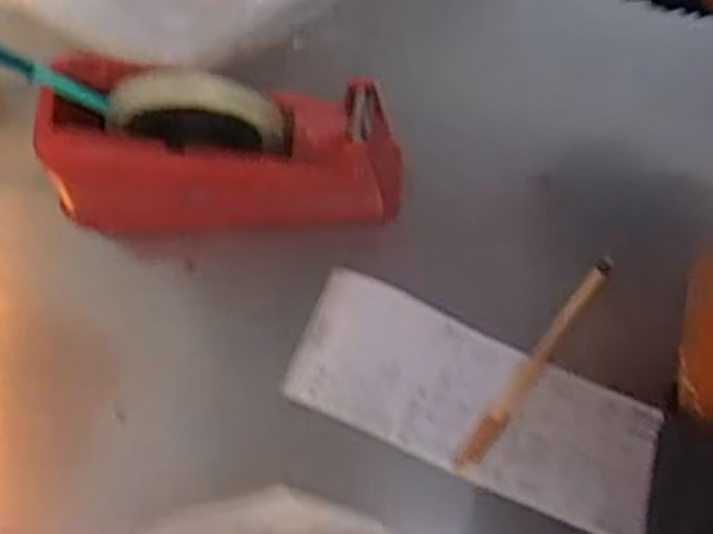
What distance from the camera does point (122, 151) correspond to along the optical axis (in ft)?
1.710

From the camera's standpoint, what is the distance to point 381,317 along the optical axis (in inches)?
21.53

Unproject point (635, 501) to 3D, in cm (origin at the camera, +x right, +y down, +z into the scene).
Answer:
(15.6, 13.1, 52.9)

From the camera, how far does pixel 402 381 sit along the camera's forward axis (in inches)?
21.43

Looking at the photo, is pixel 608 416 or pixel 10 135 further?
pixel 10 135

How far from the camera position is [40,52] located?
64.0 cm

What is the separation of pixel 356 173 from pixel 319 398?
0.421ft

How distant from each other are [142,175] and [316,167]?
3.79 inches

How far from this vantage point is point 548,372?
54.5 centimetres

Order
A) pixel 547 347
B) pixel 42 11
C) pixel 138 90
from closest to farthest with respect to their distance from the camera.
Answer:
pixel 138 90, pixel 547 347, pixel 42 11

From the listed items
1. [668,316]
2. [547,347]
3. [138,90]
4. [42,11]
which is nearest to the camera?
[138,90]

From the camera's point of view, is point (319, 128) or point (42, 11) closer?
point (319, 128)

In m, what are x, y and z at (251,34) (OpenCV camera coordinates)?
(-0.062, -0.136, 0.566)

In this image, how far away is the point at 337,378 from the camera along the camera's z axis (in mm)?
536

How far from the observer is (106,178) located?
0.543 m

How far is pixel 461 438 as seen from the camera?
54.4cm

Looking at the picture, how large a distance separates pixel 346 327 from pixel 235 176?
10.5cm

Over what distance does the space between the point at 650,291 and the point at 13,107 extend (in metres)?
0.518

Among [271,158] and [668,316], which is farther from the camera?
[668,316]

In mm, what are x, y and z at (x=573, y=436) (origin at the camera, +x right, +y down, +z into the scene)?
(121, 95, 533)

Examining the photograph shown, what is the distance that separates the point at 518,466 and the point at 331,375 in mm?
118

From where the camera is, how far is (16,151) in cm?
63.5

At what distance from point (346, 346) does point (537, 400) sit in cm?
11.2
